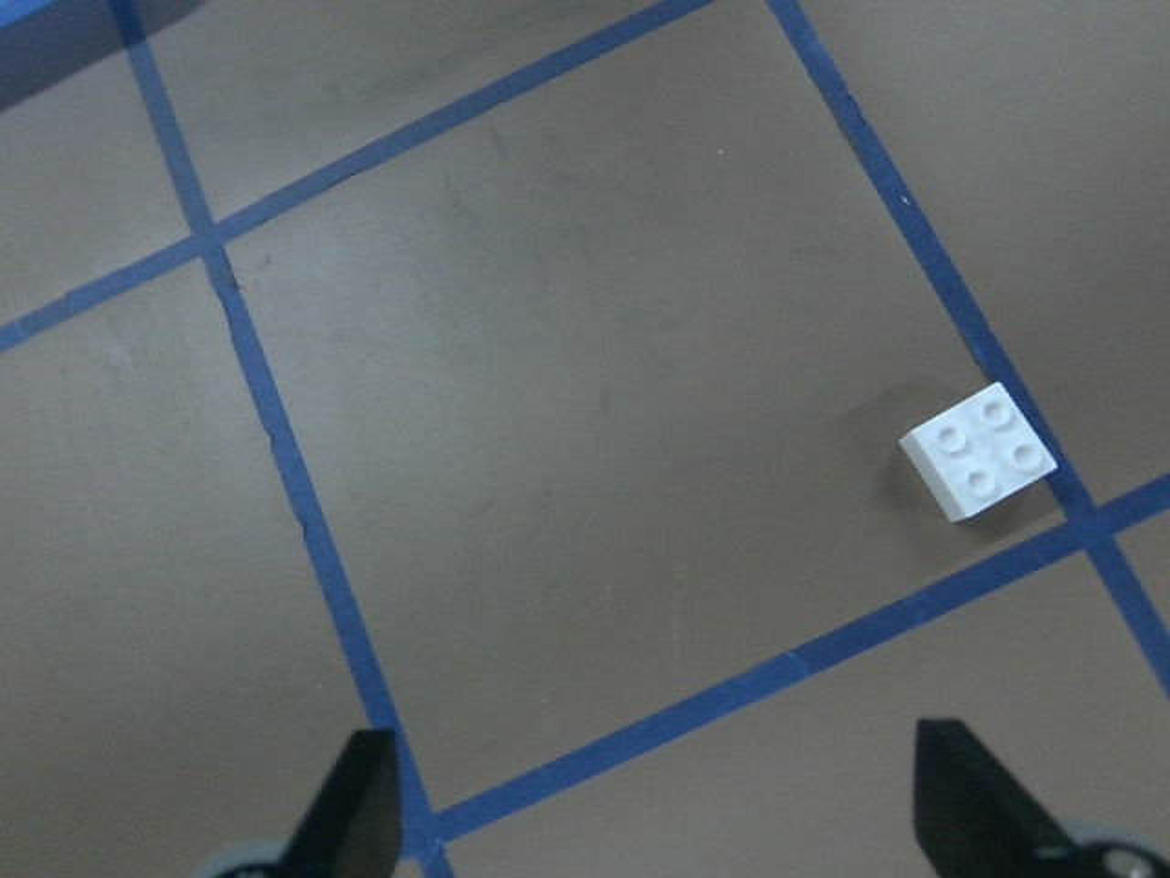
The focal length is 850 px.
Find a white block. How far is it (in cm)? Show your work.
Pixel: (977, 452)
Opposite edges: (950, 408), (1004, 495)
Size in the image = √((1004 - 950)² + (495 - 408)²) = 102 px
Actual size ≈ 3.1 cm
Distance from the camera = focal length × actual size / size in the image = 850 × 3.1 / 102 = 25.8 cm
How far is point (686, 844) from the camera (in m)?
0.272
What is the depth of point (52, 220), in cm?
34.6
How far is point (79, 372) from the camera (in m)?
0.332
